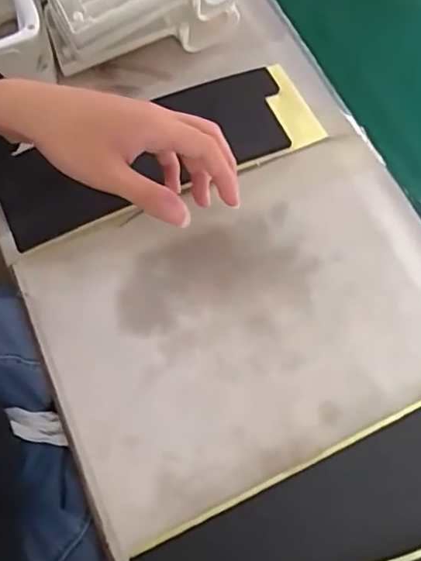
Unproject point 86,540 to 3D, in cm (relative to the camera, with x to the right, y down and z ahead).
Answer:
(-10.6, 22.2, 53.1)

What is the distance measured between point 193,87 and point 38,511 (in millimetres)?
406

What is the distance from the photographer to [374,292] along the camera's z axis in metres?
0.508

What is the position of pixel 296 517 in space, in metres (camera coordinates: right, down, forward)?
(0.059, 0.162, 0.429)

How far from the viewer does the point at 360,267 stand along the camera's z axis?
0.515 meters

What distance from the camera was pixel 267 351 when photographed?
49.0 centimetres

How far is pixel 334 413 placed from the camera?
467mm

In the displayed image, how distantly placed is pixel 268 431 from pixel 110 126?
24.9 cm

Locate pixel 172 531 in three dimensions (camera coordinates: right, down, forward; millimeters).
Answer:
(-27, 175, 434)

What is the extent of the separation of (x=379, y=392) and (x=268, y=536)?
136 millimetres

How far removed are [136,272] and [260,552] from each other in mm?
233

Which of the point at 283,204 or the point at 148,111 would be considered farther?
the point at 283,204

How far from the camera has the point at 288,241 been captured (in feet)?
1.728

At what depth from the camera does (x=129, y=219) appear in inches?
20.37

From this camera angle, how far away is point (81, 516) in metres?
0.533

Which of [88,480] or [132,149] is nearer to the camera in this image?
[132,149]

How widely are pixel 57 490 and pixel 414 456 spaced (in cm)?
30.0

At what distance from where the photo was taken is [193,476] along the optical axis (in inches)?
17.85

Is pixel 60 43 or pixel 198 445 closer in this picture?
pixel 198 445

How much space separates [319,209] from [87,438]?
27.2 cm

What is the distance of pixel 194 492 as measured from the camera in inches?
17.63

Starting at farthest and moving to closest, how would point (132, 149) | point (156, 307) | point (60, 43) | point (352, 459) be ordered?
point (60, 43) → point (156, 307) → point (352, 459) → point (132, 149)

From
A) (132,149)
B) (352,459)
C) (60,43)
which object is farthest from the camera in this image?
(60,43)
